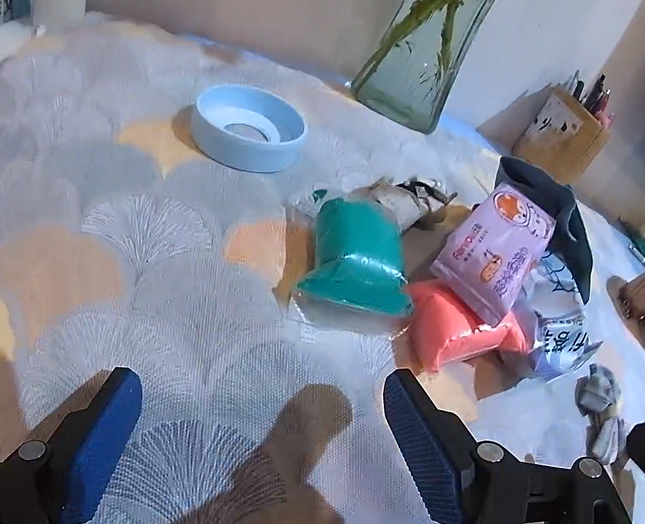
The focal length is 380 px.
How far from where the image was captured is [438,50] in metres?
0.313

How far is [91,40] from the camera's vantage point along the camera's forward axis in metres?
0.203

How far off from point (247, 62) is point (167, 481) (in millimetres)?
323

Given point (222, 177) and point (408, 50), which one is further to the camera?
point (408, 50)

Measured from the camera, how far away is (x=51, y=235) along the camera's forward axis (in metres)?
0.126

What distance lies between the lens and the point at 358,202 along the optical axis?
173mm

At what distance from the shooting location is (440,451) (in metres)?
0.079

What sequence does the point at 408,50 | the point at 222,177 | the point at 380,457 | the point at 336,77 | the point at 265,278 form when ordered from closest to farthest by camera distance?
1. the point at 380,457
2. the point at 265,278
3. the point at 222,177
4. the point at 408,50
5. the point at 336,77

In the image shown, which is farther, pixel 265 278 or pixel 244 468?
pixel 265 278

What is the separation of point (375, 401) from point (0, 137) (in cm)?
22.3

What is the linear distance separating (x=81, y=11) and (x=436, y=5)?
0.314 meters

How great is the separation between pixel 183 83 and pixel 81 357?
0.202m

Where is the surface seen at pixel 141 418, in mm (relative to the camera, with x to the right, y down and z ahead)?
(-56, 50, 104)

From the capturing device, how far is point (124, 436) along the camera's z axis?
87mm

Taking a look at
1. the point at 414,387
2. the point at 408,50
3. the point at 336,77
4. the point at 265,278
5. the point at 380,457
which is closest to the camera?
the point at 414,387

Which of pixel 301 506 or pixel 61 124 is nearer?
pixel 301 506

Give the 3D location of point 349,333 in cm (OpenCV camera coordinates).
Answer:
(1.2, 3.0, 16.0)

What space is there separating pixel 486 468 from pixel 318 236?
0.399ft

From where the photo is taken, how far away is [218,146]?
0.620 feet

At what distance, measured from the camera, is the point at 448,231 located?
24.5 centimetres

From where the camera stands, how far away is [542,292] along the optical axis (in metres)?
0.184

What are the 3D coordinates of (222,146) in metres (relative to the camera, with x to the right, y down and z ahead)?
(-0.051, -0.061, 0.189)

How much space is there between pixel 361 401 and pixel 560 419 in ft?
0.465
